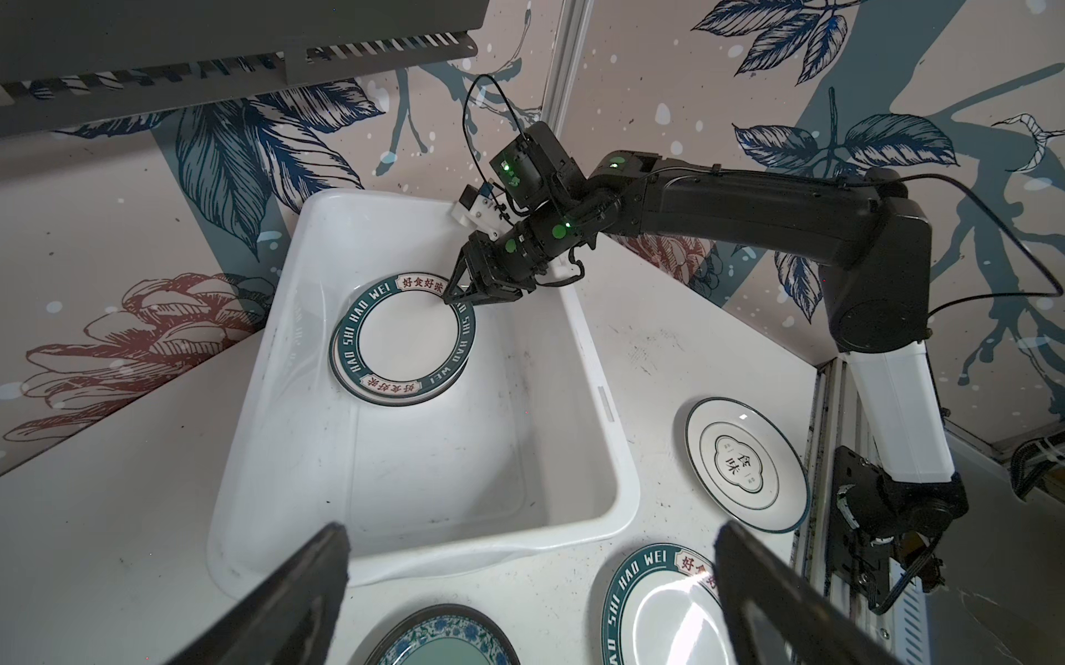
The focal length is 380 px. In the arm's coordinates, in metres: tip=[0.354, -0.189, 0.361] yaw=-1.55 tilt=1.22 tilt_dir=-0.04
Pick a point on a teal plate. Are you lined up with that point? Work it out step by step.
Teal plate: at (445, 635)
Spot straight below the gripper: (458, 657)
Error right in the image ≈ -0.014 m
Error up in the image ≈ 0.014 m
Image right, in the arm's axes = (cos(yaw), sin(yaw)) = (cos(-1.55), sin(-1.55)) = (0.021, -1.000)
Image up, in the arm's axes = (-sin(yaw), cos(yaw)) = (1.000, 0.021)
Move = error right × image right + error up × image up = -0.014 × (0.021, -1.000) + 0.014 × (1.000, 0.021) = (0.014, 0.014) m
New position = tip + move = (0.354, -0.189) + (0.014, 0.014) = (0.368, -0.175) m
Distance to move = √(0.014² + 0.014²) = 0.01980 m
Lined up (within 0.02 m)? 0.01980 < 0.02, so yes
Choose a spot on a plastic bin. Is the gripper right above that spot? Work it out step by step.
Plastic bin: at (482, 476)
Spot straight below the gripper: (458, 657)
Error right in the image ≈ 0.010 m
Error up in the image ≈ 0.154 m
Image right, in the arm's axes = (cos(yaw), sin(yaw)) = (cos(-1.55), sin(-1.55)) = (0.021, -1.000)
Image up, in the arm's axes = (-sin(yaw), cos(yaw)) = (1.000, 0.021)
Move = error right × image right + error up × image up = 0.010 × (0.021, -1.000) + 0.154 × (1.000, 0.021) = (0.154, -0.007) m
New position = tip + move = (0.354, -0.189) + (0.154, -0.007) = (0.508, -0.196) m
Distance to move = √(0.154² + (-0.007)²) = 0.154 m
Lined up (within 0.02 m)? 0.154 ≥ 0.02, so no
